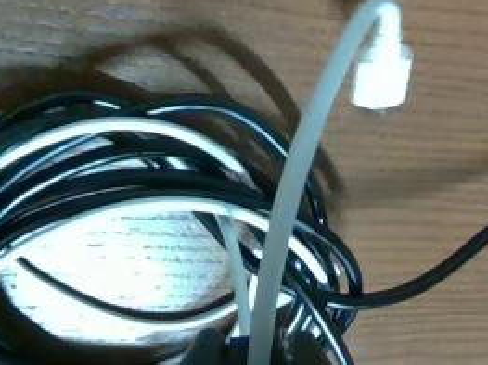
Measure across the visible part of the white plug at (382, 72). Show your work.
True span ≈ 3.1 cm
Edges: (375, 110), (396, 6)
Span in pixels = √((396 − 375)² + (110 − 6)²) = 106 px
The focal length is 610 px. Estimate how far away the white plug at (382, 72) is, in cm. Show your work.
Distance = focal length × true span ÷ span in pixels = 610 × 3.1 ÷ 106 = 17.8 cm
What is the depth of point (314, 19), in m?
0.162
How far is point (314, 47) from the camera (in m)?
0.165
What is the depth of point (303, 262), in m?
0.174
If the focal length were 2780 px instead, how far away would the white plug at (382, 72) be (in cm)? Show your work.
Distance = focal length × true span ÷ span in pixels = 2780 × 3.1 ÷ 106 = 81.3 cm
